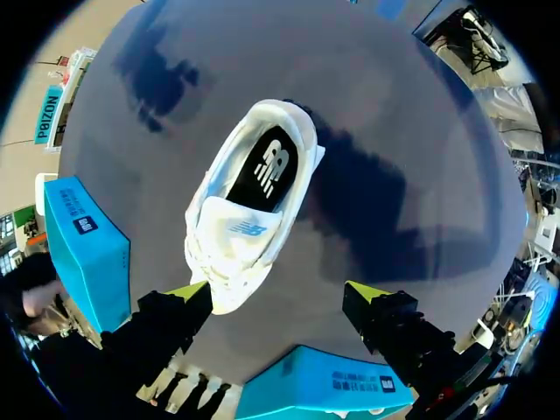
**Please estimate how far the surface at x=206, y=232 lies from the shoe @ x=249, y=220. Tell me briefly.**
3.9 cm

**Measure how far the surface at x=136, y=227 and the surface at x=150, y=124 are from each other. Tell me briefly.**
approx 20.0 cm

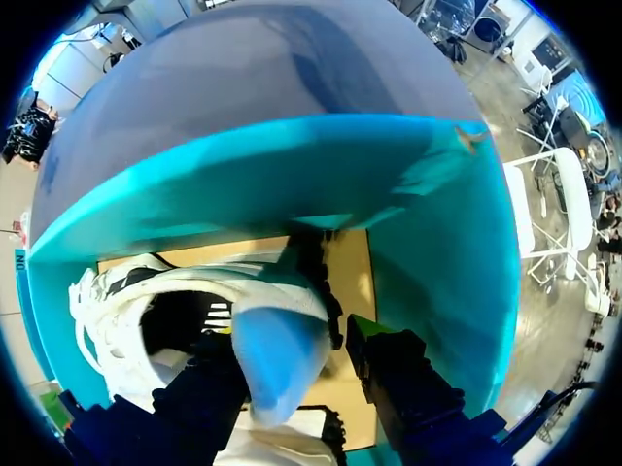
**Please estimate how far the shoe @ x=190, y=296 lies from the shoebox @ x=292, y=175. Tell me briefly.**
11.4 cm

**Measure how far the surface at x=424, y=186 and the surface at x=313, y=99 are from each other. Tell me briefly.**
approx 18.2 cm

